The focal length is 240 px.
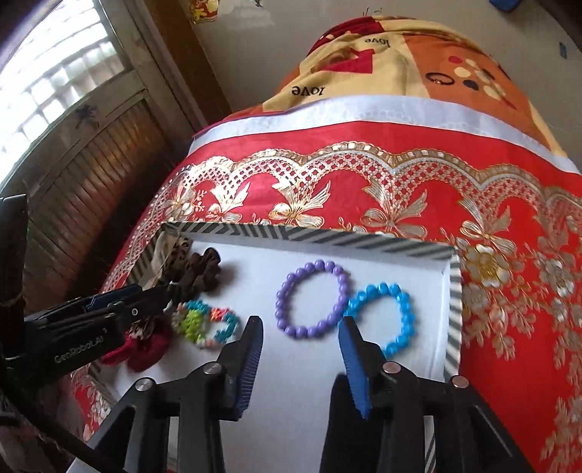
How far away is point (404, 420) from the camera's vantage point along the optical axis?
46 millimetres

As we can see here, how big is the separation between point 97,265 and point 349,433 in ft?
1.859

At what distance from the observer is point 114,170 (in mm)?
425

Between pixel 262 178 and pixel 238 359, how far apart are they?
0.251 metres

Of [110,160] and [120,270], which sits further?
[110,160]

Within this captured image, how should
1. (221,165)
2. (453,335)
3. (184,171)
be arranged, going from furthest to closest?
1. (184,171)
2. (221,165)
3. (453,335)

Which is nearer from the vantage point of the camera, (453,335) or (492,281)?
(453,335)

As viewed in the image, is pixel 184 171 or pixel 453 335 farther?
pixel 184 171

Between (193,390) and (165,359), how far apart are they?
178mm

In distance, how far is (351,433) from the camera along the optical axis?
9.7 centimetres

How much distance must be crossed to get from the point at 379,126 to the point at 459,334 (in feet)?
0.806

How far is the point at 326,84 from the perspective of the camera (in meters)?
0.321

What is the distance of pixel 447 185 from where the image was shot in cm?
21.4

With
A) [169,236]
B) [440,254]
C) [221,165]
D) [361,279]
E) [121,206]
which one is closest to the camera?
[440,254]

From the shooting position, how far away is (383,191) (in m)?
0.238

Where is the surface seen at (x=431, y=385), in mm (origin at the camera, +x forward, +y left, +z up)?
(61, -51, -52)

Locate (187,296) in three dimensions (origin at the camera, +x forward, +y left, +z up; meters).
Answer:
(0.221, 0.108, -0.059)

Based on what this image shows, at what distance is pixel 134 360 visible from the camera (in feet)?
0.511

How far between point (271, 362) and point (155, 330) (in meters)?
0.120

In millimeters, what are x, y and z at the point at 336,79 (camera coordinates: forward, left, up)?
(312, -69, 255)

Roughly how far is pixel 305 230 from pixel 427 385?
0.156 metres

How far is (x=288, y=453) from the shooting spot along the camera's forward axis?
0.114 m

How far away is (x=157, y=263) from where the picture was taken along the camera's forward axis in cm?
24.0
